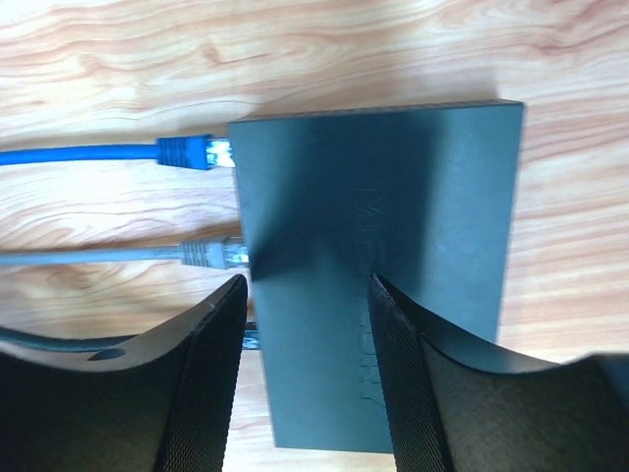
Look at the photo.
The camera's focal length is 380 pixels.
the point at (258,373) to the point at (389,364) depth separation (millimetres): 93
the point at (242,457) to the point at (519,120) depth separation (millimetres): 112
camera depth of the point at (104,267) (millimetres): 192
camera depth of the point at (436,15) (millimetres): 133
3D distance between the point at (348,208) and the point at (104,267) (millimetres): 132
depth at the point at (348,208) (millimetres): 138
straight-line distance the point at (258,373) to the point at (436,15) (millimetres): 184
